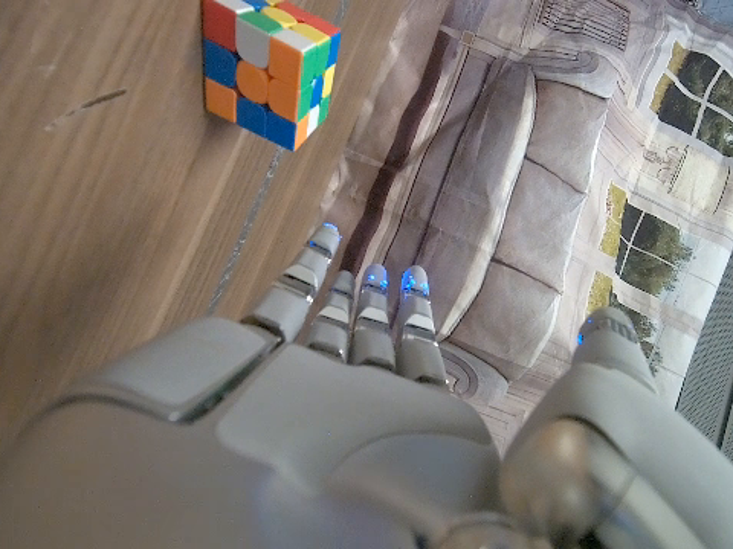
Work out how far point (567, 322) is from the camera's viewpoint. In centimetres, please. 55 cm.
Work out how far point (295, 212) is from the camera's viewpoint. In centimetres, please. 49 cm.
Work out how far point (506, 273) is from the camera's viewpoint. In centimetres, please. 55 cm.
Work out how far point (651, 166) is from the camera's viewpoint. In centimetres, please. 66 cm.
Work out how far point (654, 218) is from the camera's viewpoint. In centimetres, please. 65 cm.
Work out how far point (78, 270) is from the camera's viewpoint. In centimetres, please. 18 cm.
